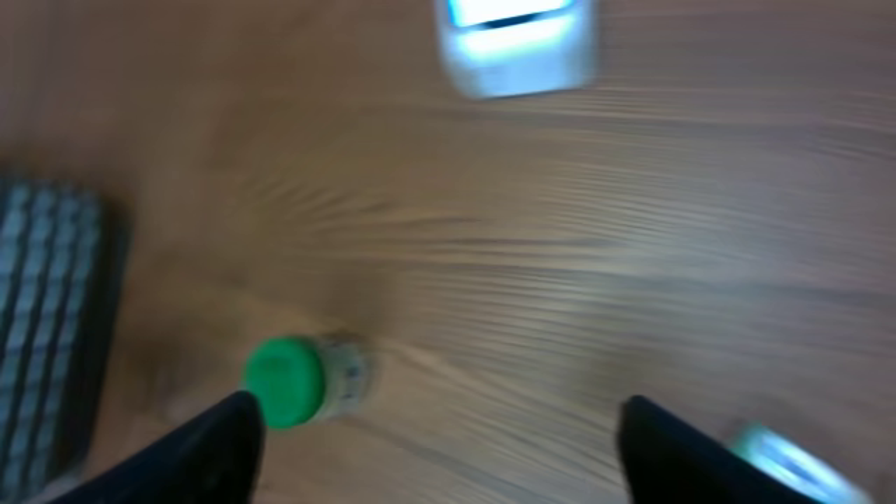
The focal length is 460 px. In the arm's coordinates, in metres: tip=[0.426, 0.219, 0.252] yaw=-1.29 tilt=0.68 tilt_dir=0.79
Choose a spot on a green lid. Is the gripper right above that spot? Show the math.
Green lid: pixel (284, 378)
Spot straight below the gripper: (575, 348)
Offset right in the image ≈ -0.199 m
Offset up in the image ≈ -0.023 m
Image right, in the arm's axes = (cos(yaw), sin(yaw)) = (cos(-1.29), sin(-1.29)) = (0.277, -0.961)
Image up, in the arm's axes = (-sin(yaw), cos(yaw)) = (0.961, 0.277)
Move = offset right × image right + offset up × image up = -0.199 × (0.277, -0.961) + (-0.023) × (0.961, 0.277) = (-0.077, 0.185) m
Target = tip + move = (0.426, 0.219) + (-0.077, 0.185) = (0.349, 0.404) m
Distance to move = √((-0.077)² + 0.185²) = 0.200 m
Lined up (within 0.02 m)? 0.200 ≥ 0.02, so no
